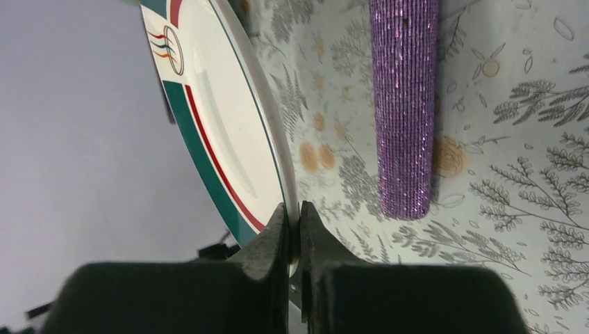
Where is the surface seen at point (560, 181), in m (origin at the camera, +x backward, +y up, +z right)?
(-0.155, -0.006, 0.137)

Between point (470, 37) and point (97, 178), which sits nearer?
point (470, 37)

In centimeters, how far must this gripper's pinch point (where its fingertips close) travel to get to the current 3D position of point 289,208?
2.8

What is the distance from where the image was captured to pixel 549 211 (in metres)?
0.163

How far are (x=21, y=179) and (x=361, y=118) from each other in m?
0.786

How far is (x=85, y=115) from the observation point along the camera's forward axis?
0.717 meters

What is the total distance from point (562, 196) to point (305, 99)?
0.249 meters

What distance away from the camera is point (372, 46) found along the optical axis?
194 mm

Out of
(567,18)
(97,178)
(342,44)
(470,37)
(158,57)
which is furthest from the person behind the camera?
(97,178)

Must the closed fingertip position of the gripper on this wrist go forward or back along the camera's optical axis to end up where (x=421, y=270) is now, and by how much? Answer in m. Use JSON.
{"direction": "back", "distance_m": 0.116}

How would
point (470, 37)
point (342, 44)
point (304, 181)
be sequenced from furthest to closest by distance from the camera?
point (304, 181)
point (342, 44)
point (470, 37)

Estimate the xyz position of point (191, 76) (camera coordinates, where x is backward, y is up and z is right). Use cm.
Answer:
(-21.7, 6.8, -7.7)

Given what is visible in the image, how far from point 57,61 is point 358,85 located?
0.761m

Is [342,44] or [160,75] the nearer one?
[160,75]

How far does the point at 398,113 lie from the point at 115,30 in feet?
2.663

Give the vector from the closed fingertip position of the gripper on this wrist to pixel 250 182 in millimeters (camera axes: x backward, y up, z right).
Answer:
(-61, 10, -32)

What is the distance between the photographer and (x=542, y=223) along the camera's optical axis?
16.7 centimetres

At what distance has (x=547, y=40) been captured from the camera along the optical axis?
14.5cm

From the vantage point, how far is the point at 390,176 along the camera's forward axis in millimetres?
212

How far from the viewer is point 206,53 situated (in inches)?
7.51

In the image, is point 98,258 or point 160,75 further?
point 98,258

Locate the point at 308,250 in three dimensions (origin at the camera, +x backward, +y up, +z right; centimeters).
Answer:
(-8.6, -2.3, 0.3)

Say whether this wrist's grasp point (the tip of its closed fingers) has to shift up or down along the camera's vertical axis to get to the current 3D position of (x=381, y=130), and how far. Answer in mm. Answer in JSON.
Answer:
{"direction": "up", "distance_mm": 46}

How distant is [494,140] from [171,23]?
0.218 metres

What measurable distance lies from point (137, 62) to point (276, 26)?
1.858ft

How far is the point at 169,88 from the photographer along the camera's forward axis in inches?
9.67

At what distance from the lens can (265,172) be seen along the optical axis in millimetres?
186
